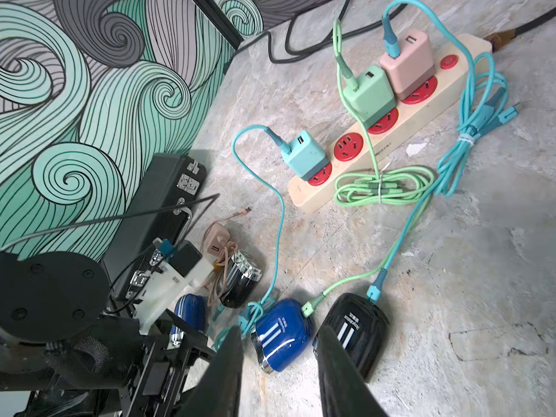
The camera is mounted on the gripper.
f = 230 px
| sensor-to-power strip @ x=450, y=87 distance | 23.9 centimeters |
| nearest pick (the surface at x=407, y=67, the surface at x=522, y=366) | the surface at x=522, y=366 |
| distance camera to the loose pink charger @ x=214, y=245 | 38.4 centimeters |
| camera range to the surface at x=62, y=303 | 15.1 centimeters |
| the surface at x=407, y=67 to the power strip @ x=450, y=87 dist | 5.2 centimeters |
| depth reading for the surface at x=251, y=311 | 31.0 centimeters |
| the loose pink charger @ x=214, y=245 ↔ the surface at x=251, y=311 distance | 12.3 centimeters |
| nearer to lens (the surface at x=350, y=215 / the surface at x=62, y=243) | the surface at x=350, y=215 |
